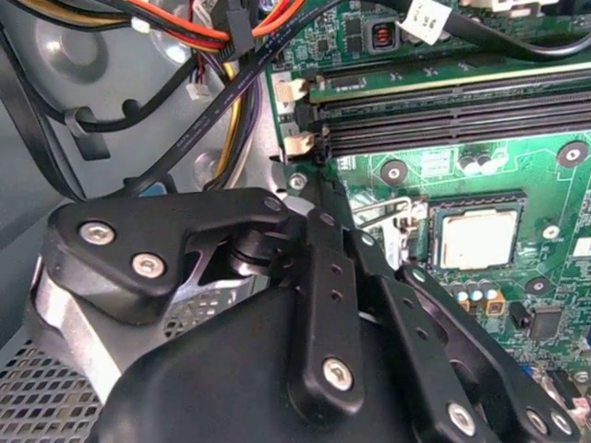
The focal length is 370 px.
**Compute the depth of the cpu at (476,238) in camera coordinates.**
Its depth is about 0.173 meters.

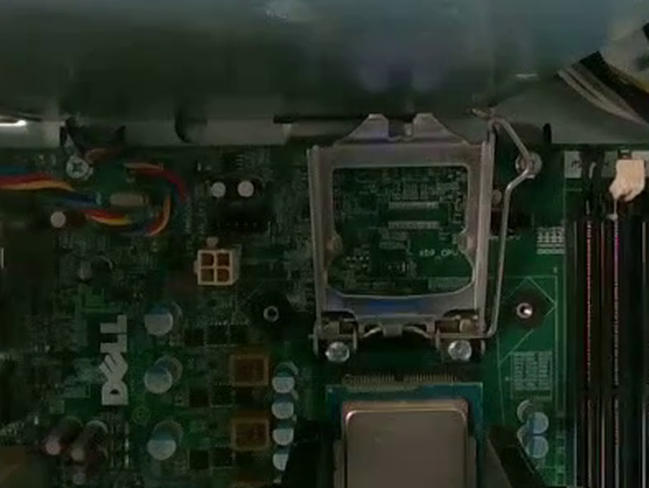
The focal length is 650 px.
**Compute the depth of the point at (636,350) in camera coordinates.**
Its depth is about 0.188 meters.

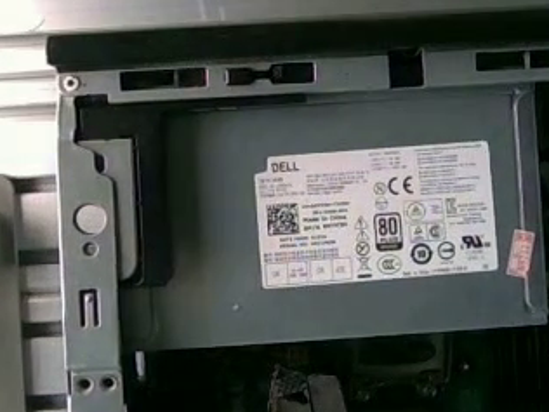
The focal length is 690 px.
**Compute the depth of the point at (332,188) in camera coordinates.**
Its depth is about 0.225 meters.

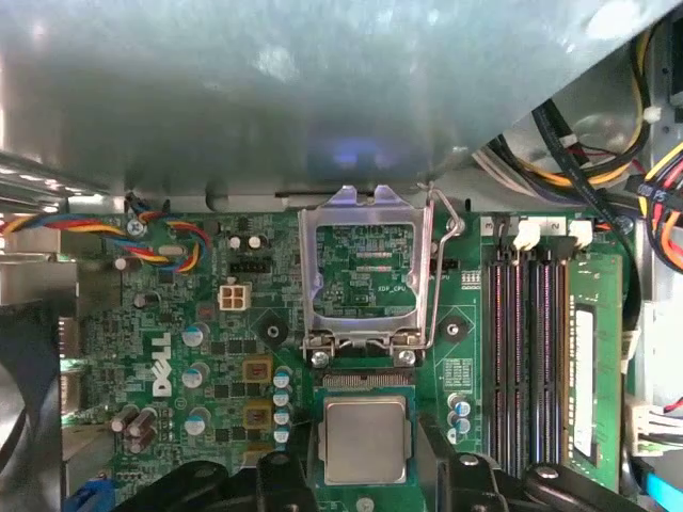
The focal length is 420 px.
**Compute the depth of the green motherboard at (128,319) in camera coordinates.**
Its depth is about 0.174 meters.

